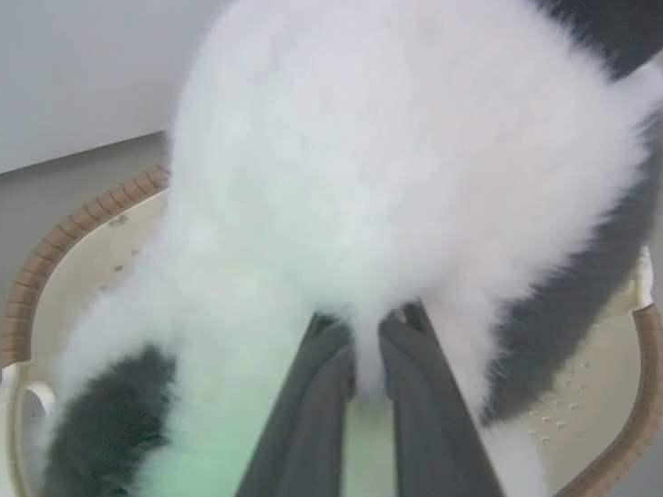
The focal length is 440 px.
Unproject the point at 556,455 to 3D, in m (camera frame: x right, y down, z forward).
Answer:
(0.120, 0.111, 0.225)

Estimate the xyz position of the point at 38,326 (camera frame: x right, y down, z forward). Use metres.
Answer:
(-0.138, 0.037, 0.222)

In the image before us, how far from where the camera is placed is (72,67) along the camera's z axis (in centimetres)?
29.4

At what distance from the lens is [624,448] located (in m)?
0.201

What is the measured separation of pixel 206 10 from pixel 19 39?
105 millimetres

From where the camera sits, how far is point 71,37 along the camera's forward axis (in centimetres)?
26.9

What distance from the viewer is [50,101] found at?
321 millimetres

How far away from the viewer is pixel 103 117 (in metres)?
0.353

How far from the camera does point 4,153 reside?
36.8 cm

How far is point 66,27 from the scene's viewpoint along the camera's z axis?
0.261 metres

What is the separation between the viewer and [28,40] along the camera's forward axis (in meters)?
0.264

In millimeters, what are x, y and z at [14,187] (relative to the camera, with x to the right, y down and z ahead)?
(-280, -54, 415)

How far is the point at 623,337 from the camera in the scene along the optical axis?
23.4 cm
